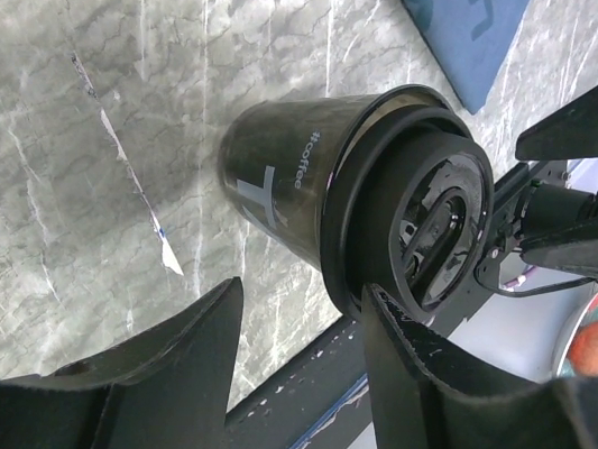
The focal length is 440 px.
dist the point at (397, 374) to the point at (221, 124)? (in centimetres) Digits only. 16.8
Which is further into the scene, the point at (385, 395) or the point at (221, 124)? point at (221, 124)
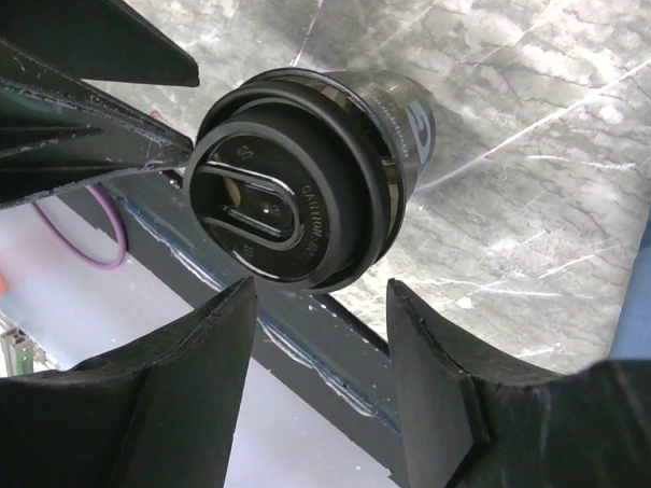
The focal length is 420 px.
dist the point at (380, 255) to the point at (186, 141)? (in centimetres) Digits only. 8.7
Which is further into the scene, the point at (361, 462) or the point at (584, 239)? point at (361, 462)
